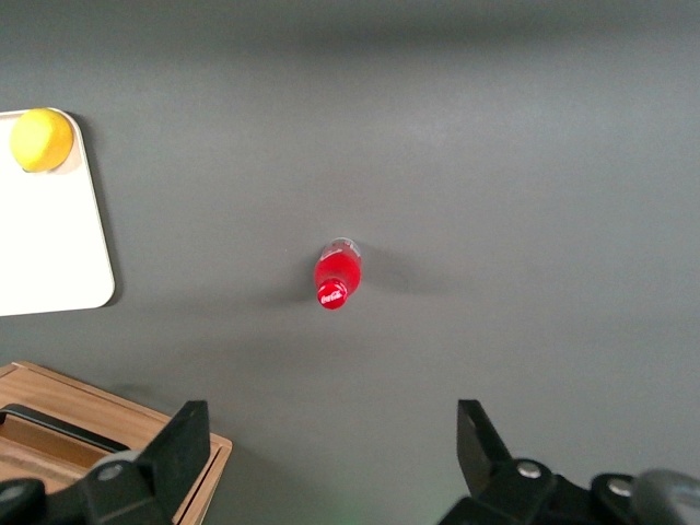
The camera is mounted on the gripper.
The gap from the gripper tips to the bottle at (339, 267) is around thirty-one centimetres.
